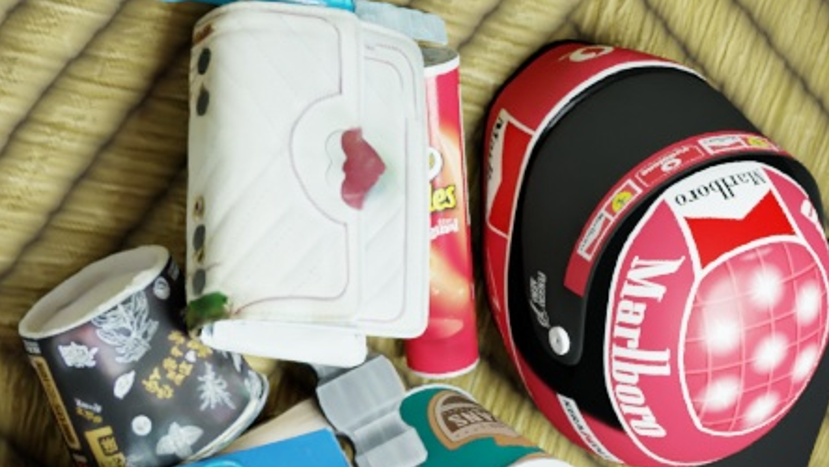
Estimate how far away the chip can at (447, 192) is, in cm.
113.9
